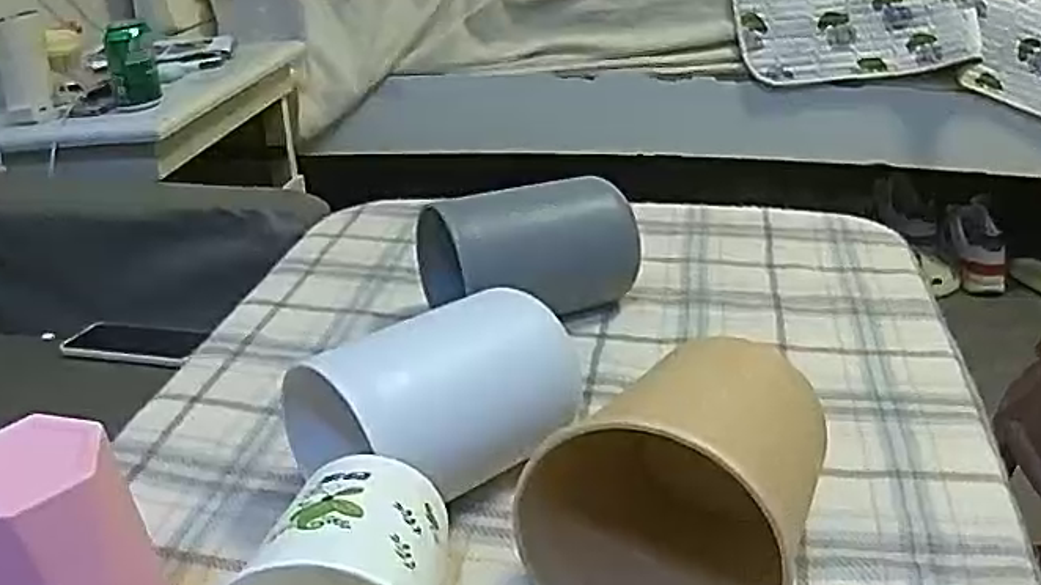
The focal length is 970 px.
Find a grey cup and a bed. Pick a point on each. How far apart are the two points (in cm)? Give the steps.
Grey cup: at (526, 242), depth ≈ 46.9 cm
Bed: at (717, 38), depth ≈ 144.5 cm
Difference in the image plane ≈ 58.4 cm
Depth difference = 144.5 − 46.9 = 97.6 cm
Total distance = √(difference in the image plane² + depth difference²) = √(58.4² + 97.6²) = 113.7 cm
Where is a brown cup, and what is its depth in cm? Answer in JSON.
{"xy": [675, 524], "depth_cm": 35.4}
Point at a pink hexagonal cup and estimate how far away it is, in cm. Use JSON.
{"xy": [71, 579], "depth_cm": 24.3}
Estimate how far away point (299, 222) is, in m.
0.90
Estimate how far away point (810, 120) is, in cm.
144.8
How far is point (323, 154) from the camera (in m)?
1.65
